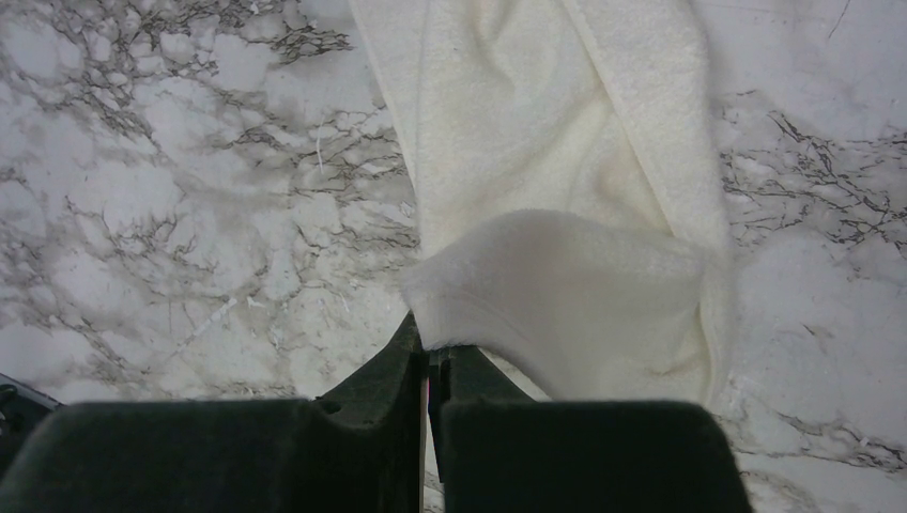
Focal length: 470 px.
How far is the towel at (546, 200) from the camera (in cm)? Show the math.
Physical span ≈ 17.2 cm
Edges: (418, 217), (719, 179)
Span in pixels = √((719 − 418)² + (217 − 179)²) = 303 px
Depth = focal length × physical span / span in pixels = 470 × 17.2 / 303 = 26.7 cm
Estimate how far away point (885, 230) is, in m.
0.223
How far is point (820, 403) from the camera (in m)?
0.241
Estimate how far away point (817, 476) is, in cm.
24.5
